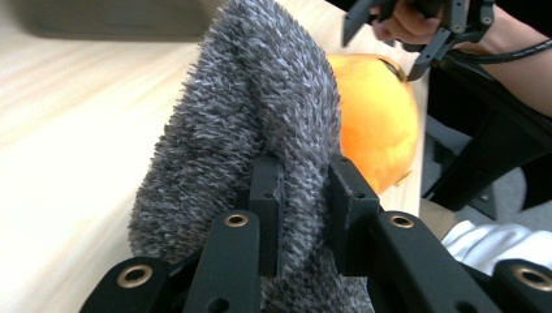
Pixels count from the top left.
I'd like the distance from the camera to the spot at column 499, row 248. 35 cm
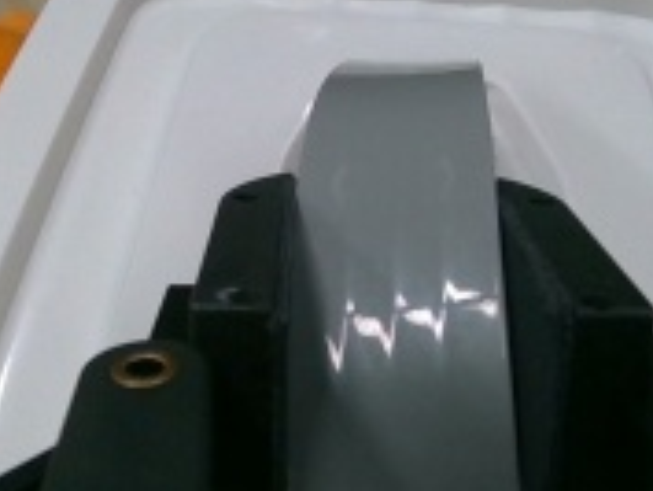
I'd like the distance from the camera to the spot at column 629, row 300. 7 cm
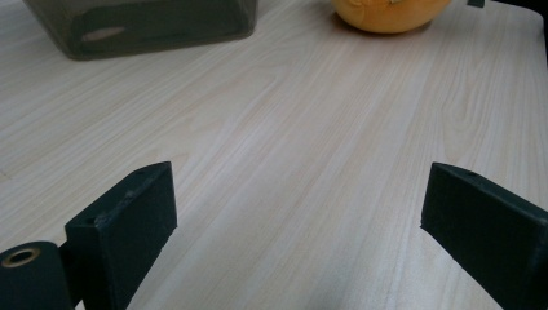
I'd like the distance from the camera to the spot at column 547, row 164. 21 cm
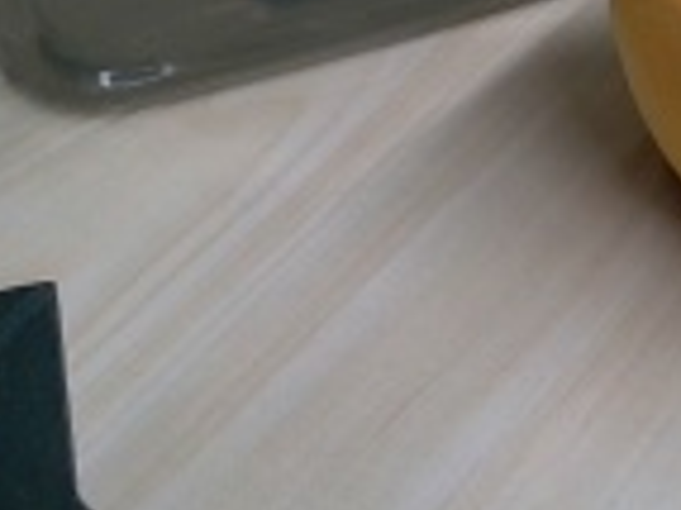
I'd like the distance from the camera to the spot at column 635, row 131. 27 cm
